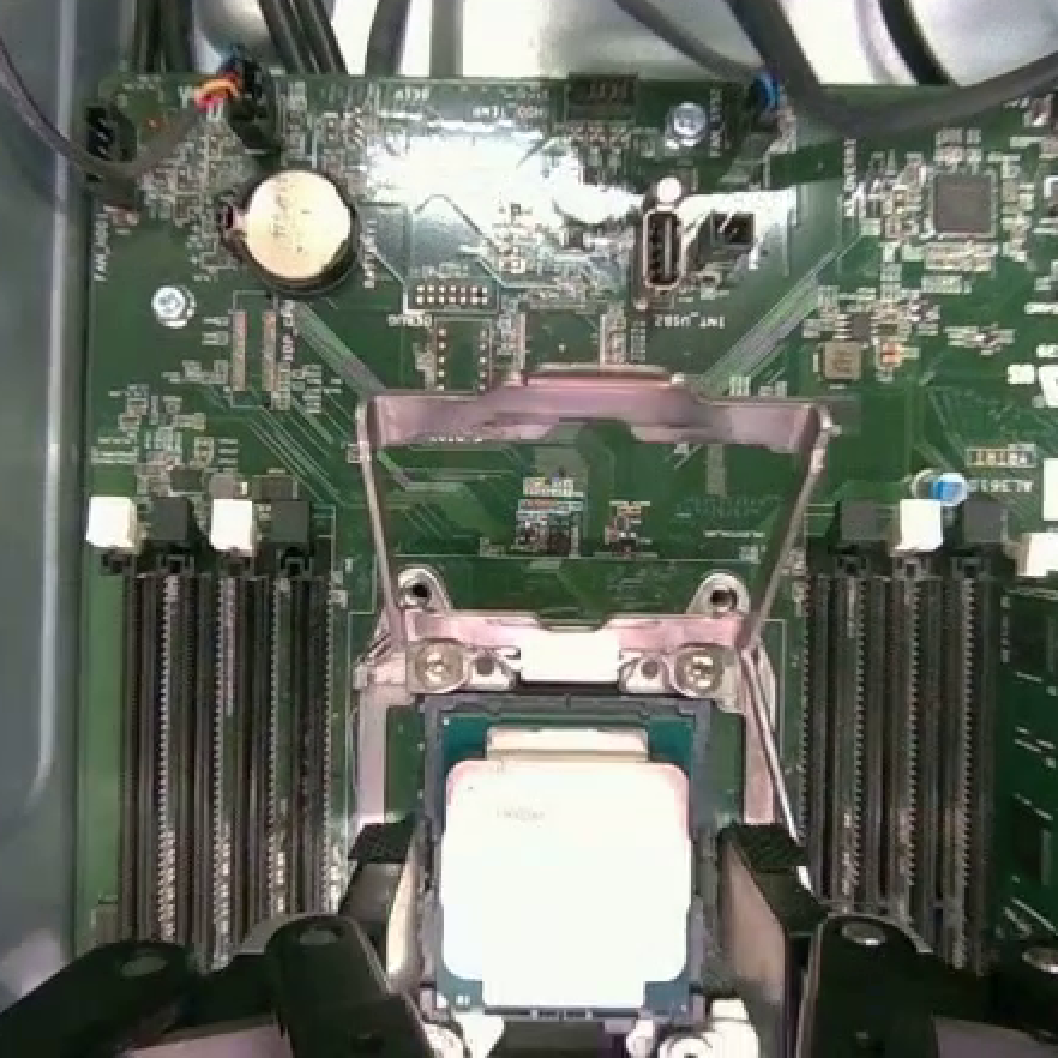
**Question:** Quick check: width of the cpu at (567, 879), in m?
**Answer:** 0.043 metres or so.

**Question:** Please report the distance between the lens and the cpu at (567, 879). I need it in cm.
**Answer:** 15.6 centimetres, roughly.

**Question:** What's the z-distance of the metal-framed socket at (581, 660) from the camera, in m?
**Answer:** Looks like 0.170 metres.

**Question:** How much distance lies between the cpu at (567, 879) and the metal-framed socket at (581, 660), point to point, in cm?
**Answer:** 3.7 centimetres

